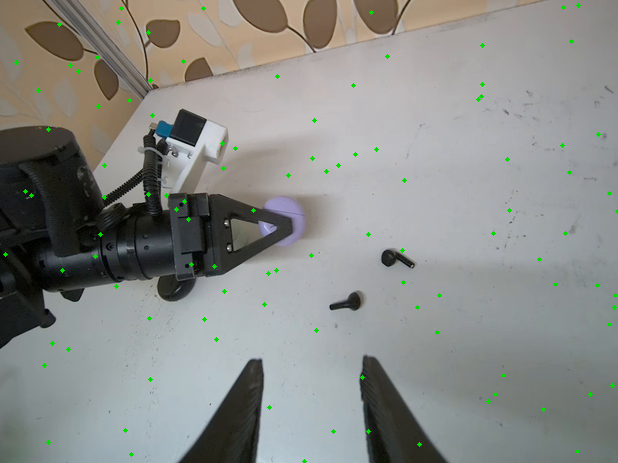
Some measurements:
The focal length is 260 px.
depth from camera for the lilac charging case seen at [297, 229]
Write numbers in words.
Eleven inches
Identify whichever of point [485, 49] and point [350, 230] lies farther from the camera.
Point [485, 49]
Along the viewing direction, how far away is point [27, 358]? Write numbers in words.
Fifteen inches
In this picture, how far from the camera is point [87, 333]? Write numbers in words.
Fifteen inches
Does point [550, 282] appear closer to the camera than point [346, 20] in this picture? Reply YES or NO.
YES
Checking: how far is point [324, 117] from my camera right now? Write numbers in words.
Seventeen inches
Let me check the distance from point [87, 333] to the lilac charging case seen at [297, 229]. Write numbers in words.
Thirteen inches
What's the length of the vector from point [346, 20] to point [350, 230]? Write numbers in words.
Sixteen inches
